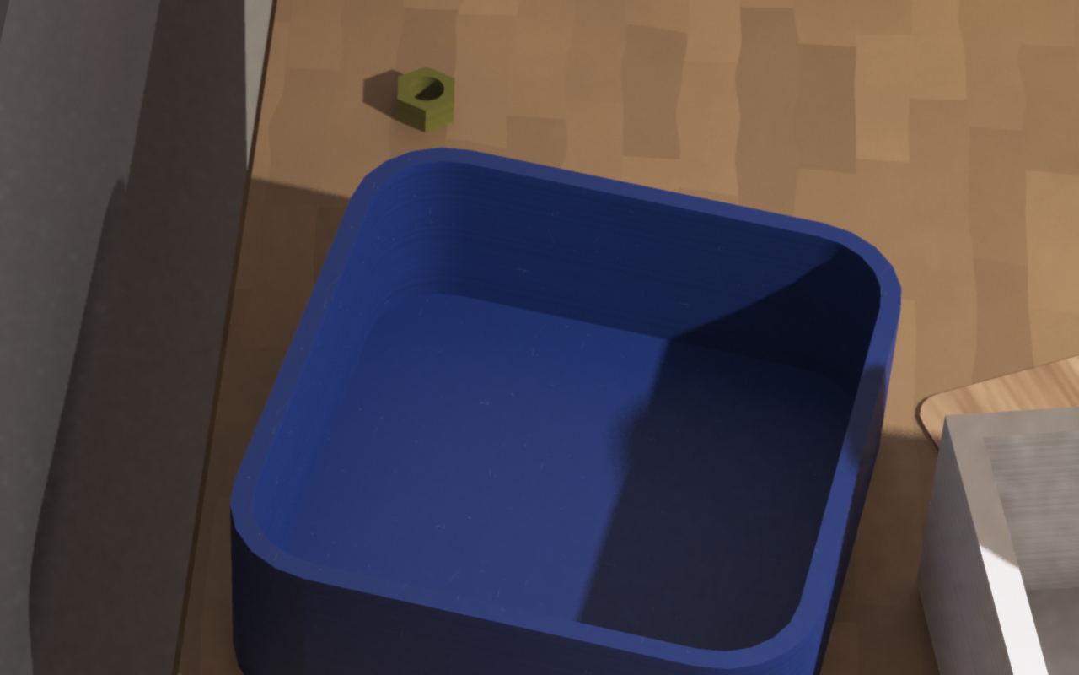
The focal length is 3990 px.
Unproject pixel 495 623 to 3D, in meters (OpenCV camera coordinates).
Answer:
(-0.013, 0.081, 1.125)

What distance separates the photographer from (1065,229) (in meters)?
1.333

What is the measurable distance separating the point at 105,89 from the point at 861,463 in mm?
291

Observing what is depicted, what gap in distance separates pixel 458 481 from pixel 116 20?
0.668 ft

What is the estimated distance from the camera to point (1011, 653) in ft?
3.630

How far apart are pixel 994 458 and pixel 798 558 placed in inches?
3.27

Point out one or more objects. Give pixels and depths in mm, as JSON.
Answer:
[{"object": "bin", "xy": [562, 433], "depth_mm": 1256}]

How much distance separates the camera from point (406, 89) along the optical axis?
1.352 m

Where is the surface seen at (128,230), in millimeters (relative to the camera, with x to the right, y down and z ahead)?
(-144, -37, 1396)

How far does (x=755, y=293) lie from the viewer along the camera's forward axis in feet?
4.138

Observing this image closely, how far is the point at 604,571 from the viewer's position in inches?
47.92

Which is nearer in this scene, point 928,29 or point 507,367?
point 507,367

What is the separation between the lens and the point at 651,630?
1.202 meters

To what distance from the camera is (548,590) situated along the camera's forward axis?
121.1cm

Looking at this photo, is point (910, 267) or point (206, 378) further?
point (206, 378)

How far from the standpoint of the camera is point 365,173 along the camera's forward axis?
133.8 cm

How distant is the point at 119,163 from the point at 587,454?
211 mm

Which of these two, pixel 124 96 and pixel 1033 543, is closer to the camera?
pixel 1033 543
